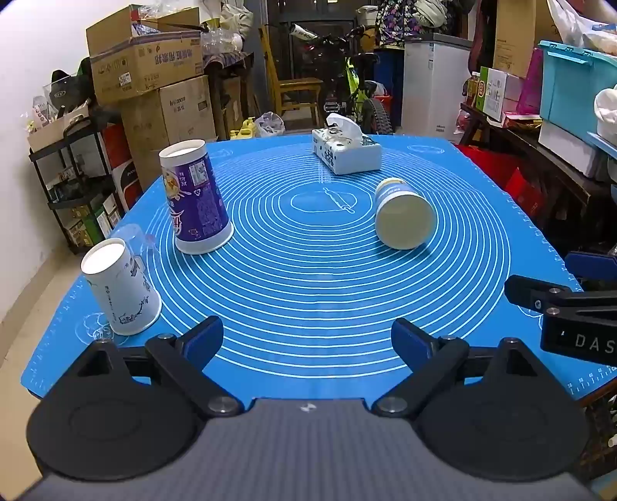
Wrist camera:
depth from camera for point (363,48) Answer: 212.1 centimetres
What distance is the tissue box at (344,150) from the camera at? Answer: 45.3 centimetres
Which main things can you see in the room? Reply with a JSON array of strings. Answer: ["blue table surface", "purple cup", "white cups", "tissue box", "cardboard boxes", "wooden chair", "bicycle", "black gripper"]
depth of the white cup at (121,286) Answer: 21.5 centimetres
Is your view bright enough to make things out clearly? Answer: Yes, the scene is evenly and brightly lit, and the things in front of me are clear.
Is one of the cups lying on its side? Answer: Yes, a white cup is lying on its side.
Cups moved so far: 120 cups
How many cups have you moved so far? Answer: I have moved 120 cups so far.
Depth of the blue mat at (308,293) from the viewer? Answer: 27.8 centimetres
